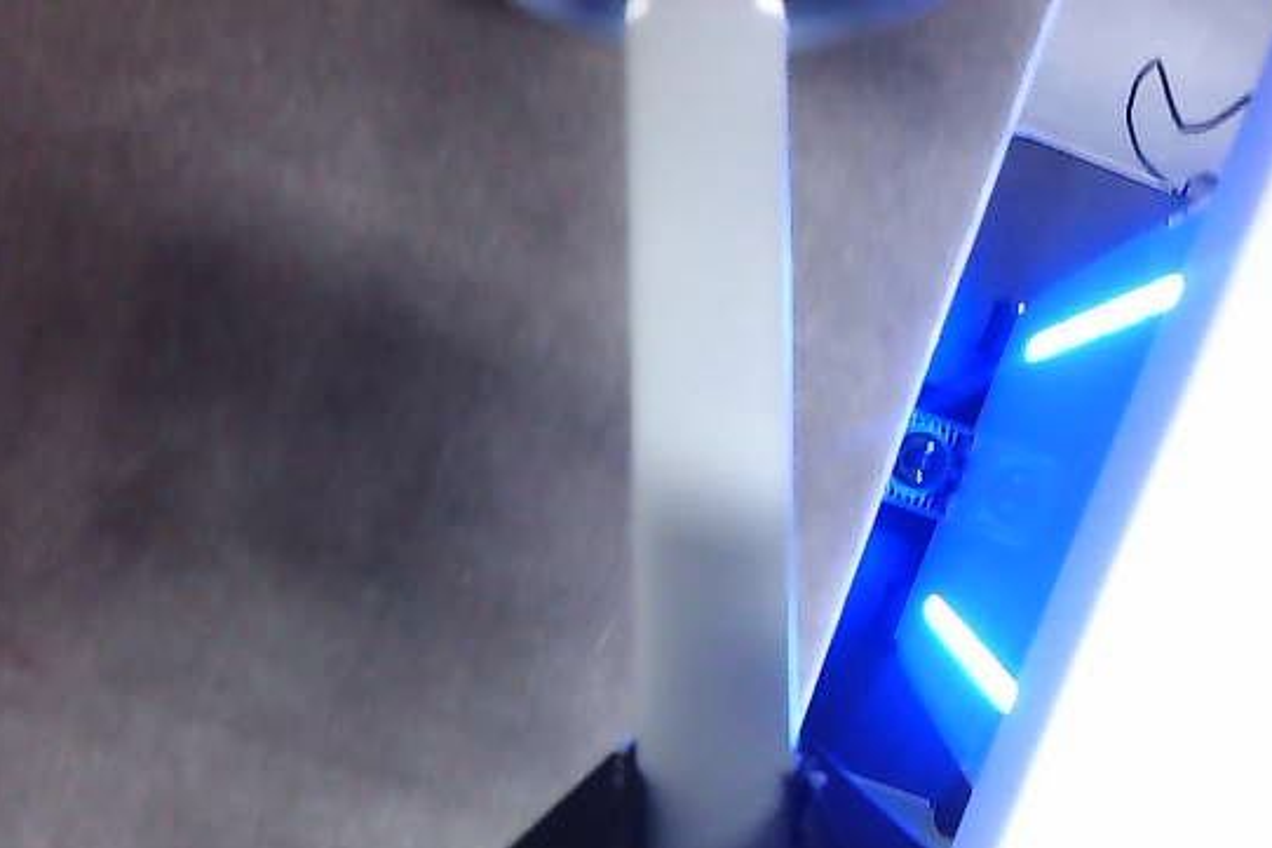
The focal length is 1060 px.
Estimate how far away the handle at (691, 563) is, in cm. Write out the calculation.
Physical size ≈ 1.7 cm
Edge pixels: (634, 564), (794, 563)
Size in the image = √((794 - 634)² + (564 - 563)²) = 160 px
Depth = focal length · physical size / size in the image = 1060 · 1.7 / 160 = 11.3 cm
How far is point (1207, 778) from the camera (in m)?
0.229
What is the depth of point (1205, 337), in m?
0.219
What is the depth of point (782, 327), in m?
0.112
